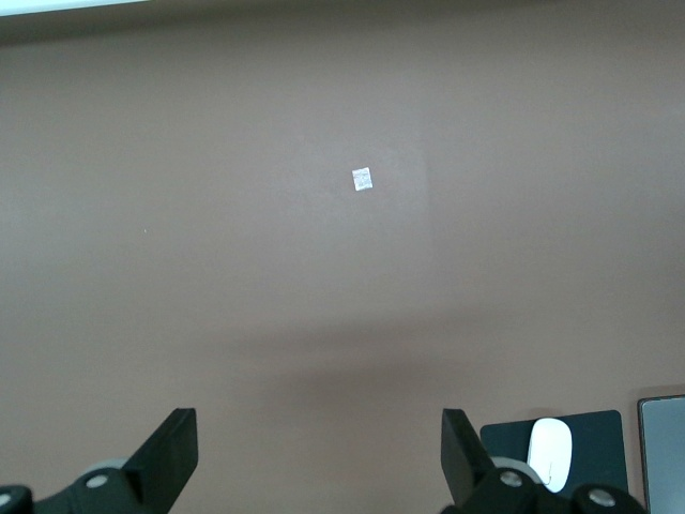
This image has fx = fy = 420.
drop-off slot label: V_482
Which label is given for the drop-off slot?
The drop-off slot's label is V_482.
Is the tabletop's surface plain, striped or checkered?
Plain
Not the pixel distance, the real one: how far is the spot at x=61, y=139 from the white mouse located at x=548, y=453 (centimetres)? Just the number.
85
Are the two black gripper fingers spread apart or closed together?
Spread apart
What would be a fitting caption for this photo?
Black gripper fingers reach over a mostly bare tabletop with a computer mouse in the lower right corner.
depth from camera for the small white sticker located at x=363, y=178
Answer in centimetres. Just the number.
59
